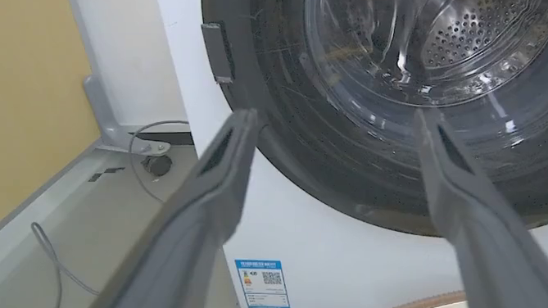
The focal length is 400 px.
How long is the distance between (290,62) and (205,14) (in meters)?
0.10

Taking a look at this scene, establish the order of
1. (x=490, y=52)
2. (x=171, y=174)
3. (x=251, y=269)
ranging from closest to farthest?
(x=490, y=52)
(x=251, y=269)
(x=171, y=174)

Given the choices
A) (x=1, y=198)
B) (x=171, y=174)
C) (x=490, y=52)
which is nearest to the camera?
(x=490, y=52)

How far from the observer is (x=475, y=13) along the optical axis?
392 millimetres

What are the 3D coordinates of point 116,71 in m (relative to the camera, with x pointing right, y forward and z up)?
(-0.421, 1.143, 0.225)

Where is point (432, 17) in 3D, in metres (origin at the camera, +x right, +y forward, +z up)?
(0.171, 0.406, 0.148)

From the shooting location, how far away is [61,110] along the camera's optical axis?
1.04 meters

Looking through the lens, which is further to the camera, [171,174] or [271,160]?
[171,174]

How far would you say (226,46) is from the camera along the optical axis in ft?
1.30

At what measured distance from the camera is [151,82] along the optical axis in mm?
1142

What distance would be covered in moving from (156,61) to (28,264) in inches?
20.78

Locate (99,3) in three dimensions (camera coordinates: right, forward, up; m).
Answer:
(-0.438, 1.045, 0.379)

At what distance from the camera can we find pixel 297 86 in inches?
17.08

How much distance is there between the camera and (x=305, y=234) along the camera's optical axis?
56.3cm

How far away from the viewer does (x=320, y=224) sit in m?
0.55

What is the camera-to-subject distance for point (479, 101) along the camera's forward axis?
0.44 meters

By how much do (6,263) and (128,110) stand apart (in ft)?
1.49

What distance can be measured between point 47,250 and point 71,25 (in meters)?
0.52

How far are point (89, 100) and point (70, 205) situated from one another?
265 mm

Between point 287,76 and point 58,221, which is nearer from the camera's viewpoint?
point 287,76

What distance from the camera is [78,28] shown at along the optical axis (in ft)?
3.49

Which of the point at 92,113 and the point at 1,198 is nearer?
the point at 1,198

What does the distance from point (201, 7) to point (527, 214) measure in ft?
1.35
